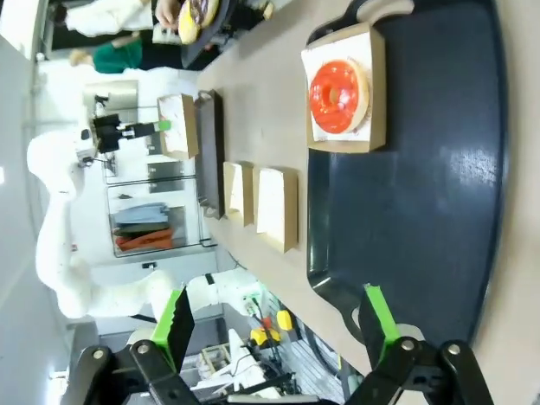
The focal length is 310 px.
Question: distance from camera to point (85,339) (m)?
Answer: 3.990

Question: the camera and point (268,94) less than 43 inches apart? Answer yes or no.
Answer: Yes.

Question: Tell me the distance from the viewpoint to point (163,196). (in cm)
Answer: 450.9

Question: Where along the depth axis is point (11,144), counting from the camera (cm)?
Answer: 288.3

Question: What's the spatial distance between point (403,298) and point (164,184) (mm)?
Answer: 4535

